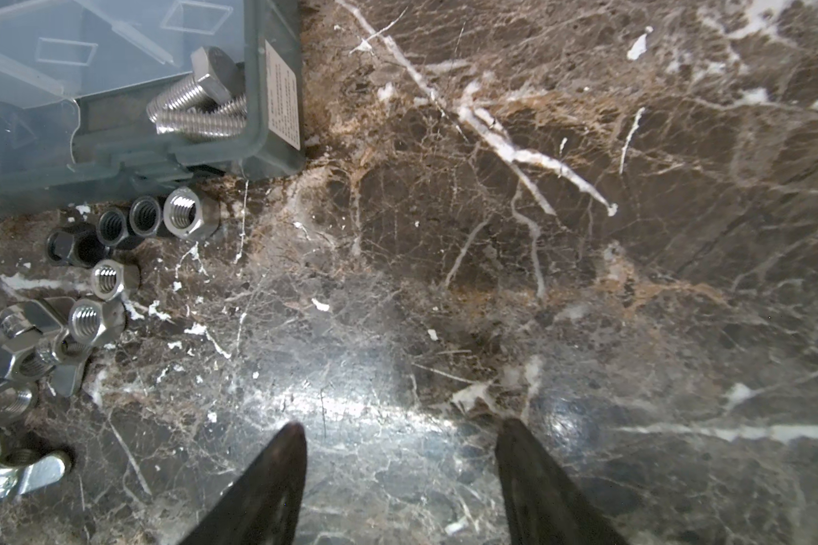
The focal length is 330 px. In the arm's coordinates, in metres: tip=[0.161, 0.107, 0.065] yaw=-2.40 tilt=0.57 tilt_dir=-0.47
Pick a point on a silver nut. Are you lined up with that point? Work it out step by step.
Silver nut: pixel (193, 210)
Where the gripper would land: (427, 376)
Gap right in the image ≈ -0.129 m
Gap up in the image ≈ 0.076 m
Image right, in the arm's axes = (cos(yaw), sin(yaw)) = (cos(-2.40), sin(-2.40)) = (-0.737, -0.675)
Image up, in the arm's axes = (-sin(yaw), cos(yaw)) = (0.675, -0.737)
Move = gap right × image right + gap up × image up = -0.129 × (-0.737, -0.675) + 0.076 × (0.675, -0.737) = (0.146, 0.031) m
Goal = tip + move = (0.161, 0.107) + (0.146, 0.031) = (0.307, 0.138) m
Length of the move = √(0.146² + 0.031²) = 0.149 m
Lined up (within 0.02 m)? 0.149 ≥ 0.02, so no
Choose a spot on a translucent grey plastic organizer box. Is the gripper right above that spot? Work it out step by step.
Translucent grey plastic organizer box: pixel (64, 44)
Where the gripper would land: (427, 376)
Gap right in the image ≈ -0.164 m
Gap up in the image ≈ 0.145 m
Image right, in the arm's axes = (cos(yaw), sin(yaw)) = (cos(-2.40), sin(-2.40)) = (-0.737, -0.675)
Image up, in the arm's axes = (-sin(yaw), cos(yaw)) = (0.675, -0.737)
Move = gap right × image right + gap up × image up = -0.164 × (-0.737, -0.675) + 0.145 × (0.675, -0.737) = (0.219, 0.004) m
Goal = tip + move = (0.161, 0.107) + (0.219, 0.004) = (0.380, 0.111) m
Length of the move = √(0.219² + 0.004²) = 0.219 m
Lined up (within 0.02 m)? 0.219 ≥ 0.02, so no
